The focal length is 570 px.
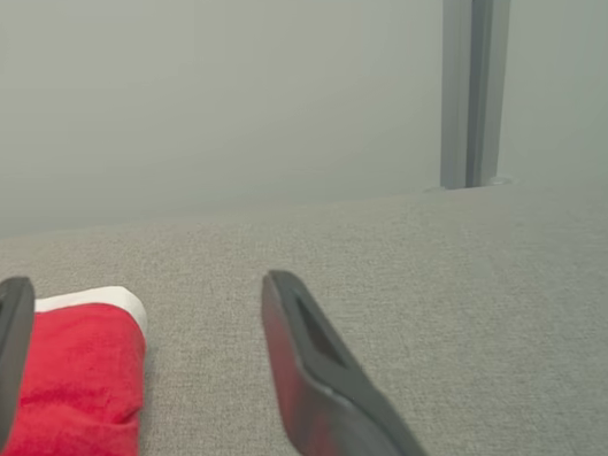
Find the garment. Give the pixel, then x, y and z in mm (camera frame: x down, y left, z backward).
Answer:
(82, 403), at (76, 93, -228)

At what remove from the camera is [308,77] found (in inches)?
28.62

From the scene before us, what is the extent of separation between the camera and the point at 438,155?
78.7cm

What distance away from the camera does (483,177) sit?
2.642 feet

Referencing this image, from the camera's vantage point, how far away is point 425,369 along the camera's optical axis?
0.291 m

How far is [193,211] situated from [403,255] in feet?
1.502

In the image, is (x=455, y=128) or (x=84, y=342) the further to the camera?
(x=455, y=128)

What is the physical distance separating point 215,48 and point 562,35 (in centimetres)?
38.6

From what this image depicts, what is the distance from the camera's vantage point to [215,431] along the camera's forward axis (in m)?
0.254

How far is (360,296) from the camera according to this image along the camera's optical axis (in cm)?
34.8

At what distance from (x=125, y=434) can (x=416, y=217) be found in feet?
0.932

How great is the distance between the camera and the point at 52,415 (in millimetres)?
217

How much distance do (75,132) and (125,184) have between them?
0.101m

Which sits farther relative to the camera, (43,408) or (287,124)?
(287,124)

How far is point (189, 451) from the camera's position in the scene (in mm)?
243

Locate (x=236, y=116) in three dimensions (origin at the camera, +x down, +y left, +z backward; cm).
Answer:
(-14.4, 8.7, -74.0)

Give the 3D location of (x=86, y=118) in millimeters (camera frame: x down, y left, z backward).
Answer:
(-149, 287, -723)

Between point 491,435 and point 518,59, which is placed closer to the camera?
point 491,435
